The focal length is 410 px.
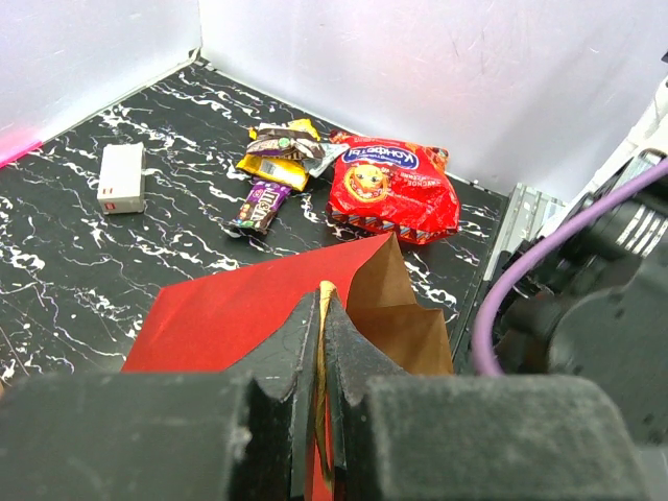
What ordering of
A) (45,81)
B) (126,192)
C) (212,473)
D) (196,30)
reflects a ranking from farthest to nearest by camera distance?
(196,30) > (45,81) > (126,192) > (212,473)

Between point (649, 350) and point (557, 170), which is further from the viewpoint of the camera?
point (557, 170)

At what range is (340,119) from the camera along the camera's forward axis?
831 mm

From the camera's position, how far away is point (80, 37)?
0.661 metres

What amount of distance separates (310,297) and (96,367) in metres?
0.414

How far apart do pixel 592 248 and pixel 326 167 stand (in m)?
0.484

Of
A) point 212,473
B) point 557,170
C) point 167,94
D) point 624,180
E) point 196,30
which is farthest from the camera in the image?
point 196,30

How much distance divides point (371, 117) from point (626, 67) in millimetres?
412

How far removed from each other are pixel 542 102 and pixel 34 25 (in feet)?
2.564

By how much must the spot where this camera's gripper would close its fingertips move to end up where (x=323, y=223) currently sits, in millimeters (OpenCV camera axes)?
(-3, -64, 486)

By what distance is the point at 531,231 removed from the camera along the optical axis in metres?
0.696

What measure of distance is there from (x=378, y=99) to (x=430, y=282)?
1.258ft

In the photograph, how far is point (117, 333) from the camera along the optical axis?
47.8cm

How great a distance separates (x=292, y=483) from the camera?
69mm

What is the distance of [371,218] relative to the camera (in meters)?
0.595

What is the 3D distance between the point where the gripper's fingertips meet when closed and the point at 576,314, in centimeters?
9.6

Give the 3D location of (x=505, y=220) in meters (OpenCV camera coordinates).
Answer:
(0.310, -0.056, 0.705)

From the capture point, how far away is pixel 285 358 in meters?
0.087

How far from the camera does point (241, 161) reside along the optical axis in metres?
0.665

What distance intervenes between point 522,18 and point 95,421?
28.41 inches

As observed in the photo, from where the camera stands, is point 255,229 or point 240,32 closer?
point 255,229

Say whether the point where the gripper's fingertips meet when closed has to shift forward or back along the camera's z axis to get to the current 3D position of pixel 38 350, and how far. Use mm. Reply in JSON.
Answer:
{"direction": "forward", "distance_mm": 302}

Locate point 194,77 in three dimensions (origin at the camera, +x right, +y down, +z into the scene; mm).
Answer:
(-272, -363, 840)

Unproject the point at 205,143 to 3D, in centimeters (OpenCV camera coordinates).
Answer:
(-21.2, -19.2, 71.5)

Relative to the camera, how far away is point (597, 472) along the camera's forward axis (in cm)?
2.9

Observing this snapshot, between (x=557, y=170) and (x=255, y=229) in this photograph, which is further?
(x=557, y=170)

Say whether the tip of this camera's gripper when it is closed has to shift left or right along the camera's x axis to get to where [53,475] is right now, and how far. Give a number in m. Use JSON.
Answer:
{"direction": "left", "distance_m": 0.018}
